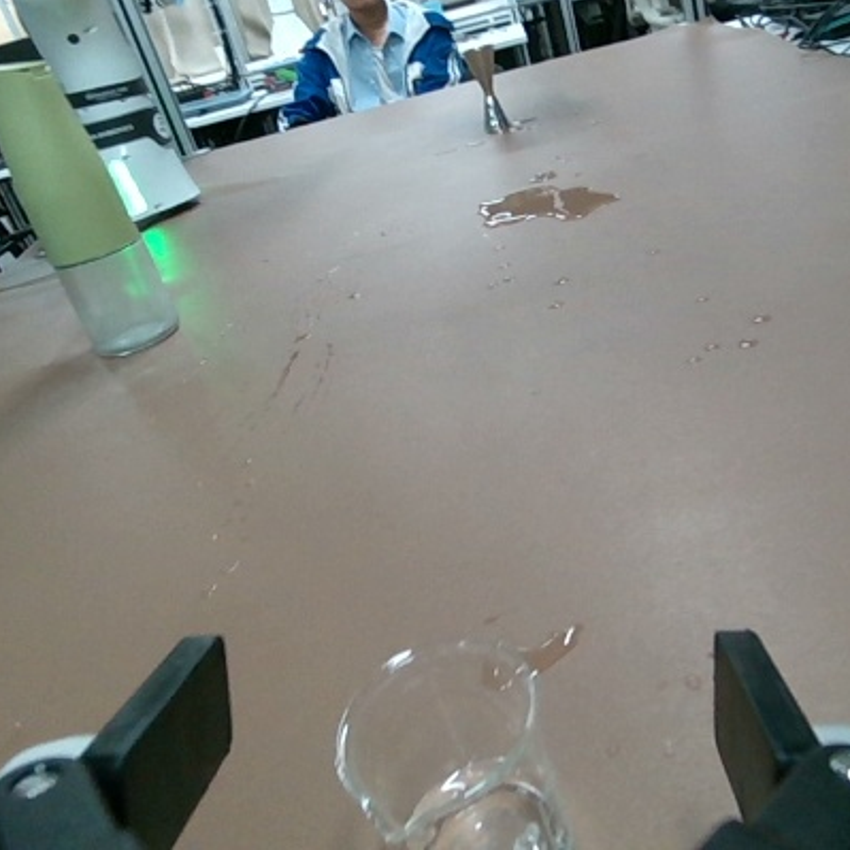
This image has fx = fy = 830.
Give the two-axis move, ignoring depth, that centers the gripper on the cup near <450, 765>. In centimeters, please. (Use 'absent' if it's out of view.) left: 1.3 centimeters, then down: 8.1 centimeters
